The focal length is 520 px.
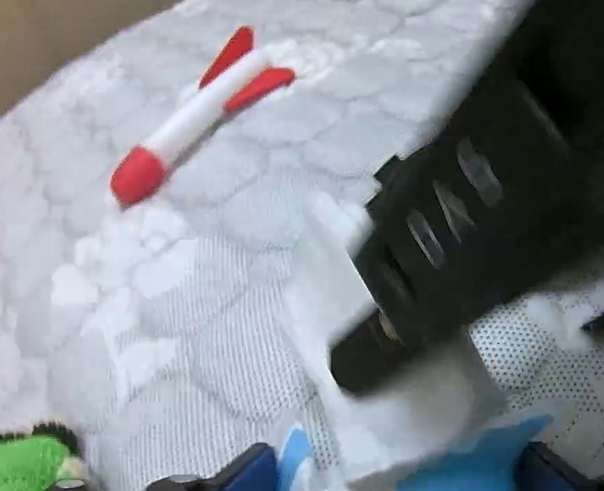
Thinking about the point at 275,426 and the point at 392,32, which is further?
the point at 392,32

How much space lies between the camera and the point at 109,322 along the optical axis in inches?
11.60

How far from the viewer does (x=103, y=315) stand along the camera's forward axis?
0.300 meters

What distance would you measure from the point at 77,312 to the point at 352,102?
9.61 inches

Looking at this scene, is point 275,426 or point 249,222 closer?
point 275,426

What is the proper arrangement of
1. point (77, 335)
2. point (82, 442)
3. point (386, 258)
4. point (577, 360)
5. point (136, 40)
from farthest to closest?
point (136, 40), point (77, 335), point (82, 442), point (577, 360), point (386, 258)

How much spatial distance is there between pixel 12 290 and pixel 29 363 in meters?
0.085

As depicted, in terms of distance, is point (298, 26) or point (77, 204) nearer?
point (77, 204)

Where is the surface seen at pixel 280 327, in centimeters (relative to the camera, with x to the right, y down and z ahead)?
(-1.1, 4.0, 25.7)

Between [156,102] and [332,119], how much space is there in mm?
209

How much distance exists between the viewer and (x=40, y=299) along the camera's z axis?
13.09 inches

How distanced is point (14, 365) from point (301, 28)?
1.339 feet

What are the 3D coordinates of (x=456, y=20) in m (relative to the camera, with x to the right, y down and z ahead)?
(0.134, -0.218, 0.445)

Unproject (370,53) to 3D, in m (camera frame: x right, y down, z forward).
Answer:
(0.053, -0.169, 0.433)

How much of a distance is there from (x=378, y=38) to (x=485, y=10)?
0.366 ft

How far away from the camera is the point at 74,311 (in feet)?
1.024

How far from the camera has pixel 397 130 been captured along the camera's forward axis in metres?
0.345

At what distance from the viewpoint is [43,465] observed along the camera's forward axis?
0.202 meters

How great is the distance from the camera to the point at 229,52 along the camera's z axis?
411mm

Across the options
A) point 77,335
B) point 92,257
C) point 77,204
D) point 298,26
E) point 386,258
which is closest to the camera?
point 386,258

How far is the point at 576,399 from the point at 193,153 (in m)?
0.317

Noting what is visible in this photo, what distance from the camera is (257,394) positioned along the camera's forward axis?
23.4 centimetres

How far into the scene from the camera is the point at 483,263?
0.073 m
